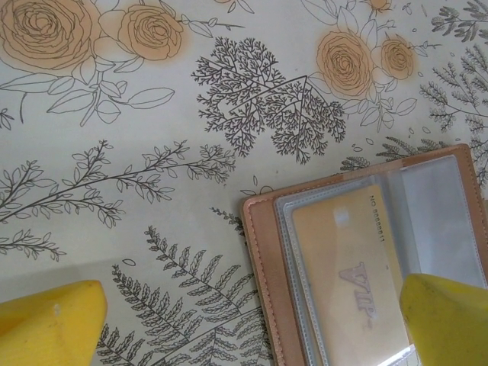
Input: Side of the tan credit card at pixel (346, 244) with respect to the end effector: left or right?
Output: Right
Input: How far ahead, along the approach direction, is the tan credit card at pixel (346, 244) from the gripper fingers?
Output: 0.048 metres
